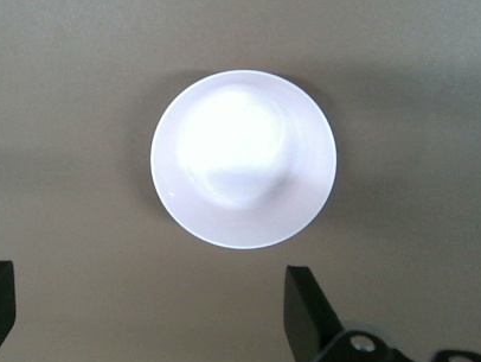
Is the white bowl near (244, 147) inside 0.42m of the manipulator's finger tips?
1: Yes 2: No
1
